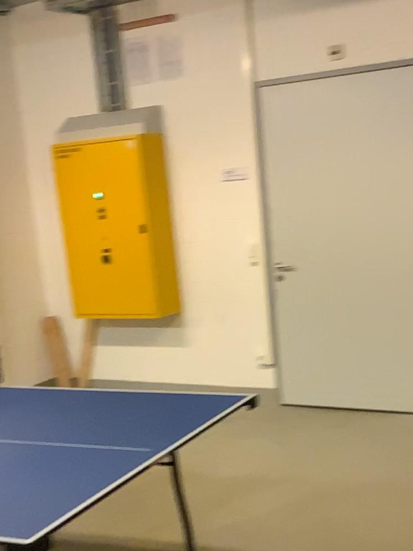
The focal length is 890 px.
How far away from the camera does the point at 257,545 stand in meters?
3.88

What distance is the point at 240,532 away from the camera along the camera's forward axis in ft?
13.2

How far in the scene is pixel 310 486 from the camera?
4547 mm

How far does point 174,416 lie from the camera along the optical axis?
335 centimetres

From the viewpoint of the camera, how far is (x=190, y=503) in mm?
4524

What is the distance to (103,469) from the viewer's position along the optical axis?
278cm

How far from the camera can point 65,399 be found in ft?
12.5
